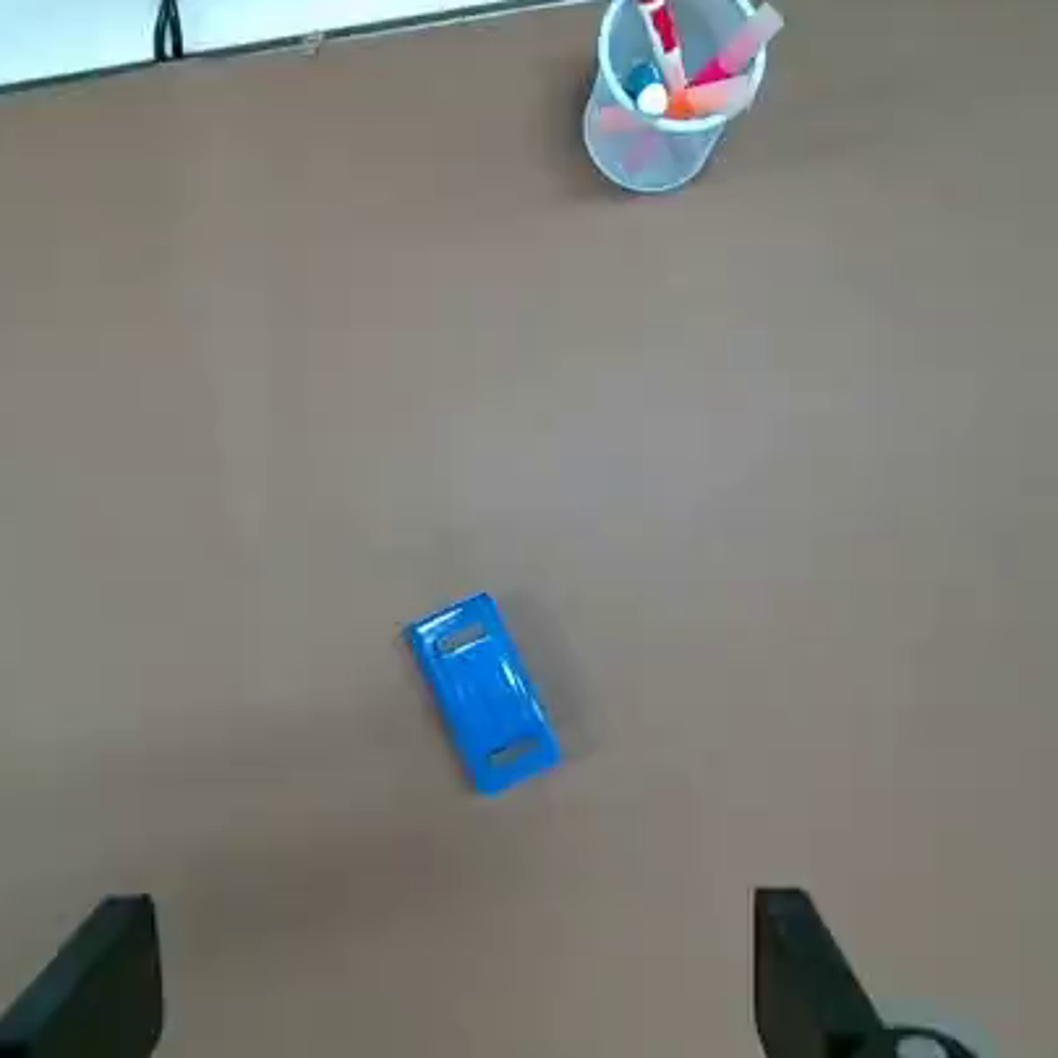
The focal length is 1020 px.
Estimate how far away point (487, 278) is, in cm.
61.9
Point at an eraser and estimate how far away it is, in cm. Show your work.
Pixel: (479, 693)
Edges: (444, 607), (522, 781)
Apparent size = √((522 − 444)² + (781 − 607)²) = 191 px
Actual size ≈ 10.9 cm
Distance from the camera = focal length × actual size ÷ apparent size = 1020 × 10.9 ÷ 191 = 58.2 cm
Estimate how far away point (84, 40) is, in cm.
61.3
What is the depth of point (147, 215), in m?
0.614
